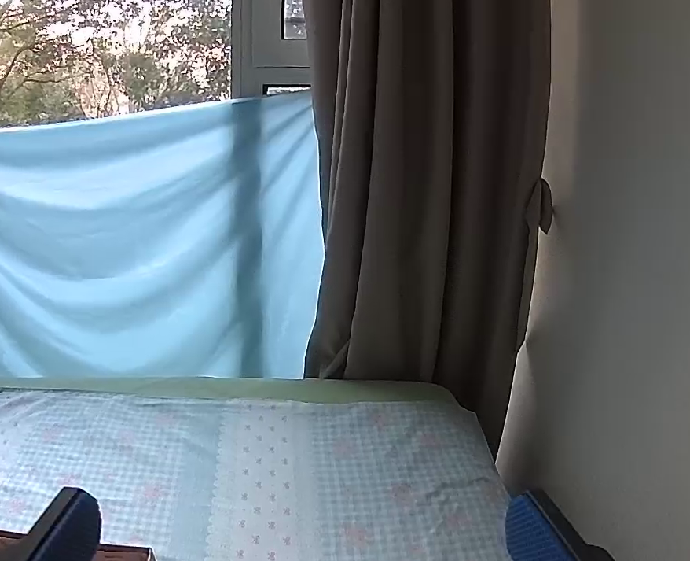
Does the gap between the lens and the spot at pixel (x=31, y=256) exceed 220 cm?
no
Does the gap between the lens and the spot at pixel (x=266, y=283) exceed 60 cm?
yes
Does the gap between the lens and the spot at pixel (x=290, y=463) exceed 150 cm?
no
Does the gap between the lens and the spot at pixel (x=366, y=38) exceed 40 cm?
yes
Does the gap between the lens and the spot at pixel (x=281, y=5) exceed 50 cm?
yes
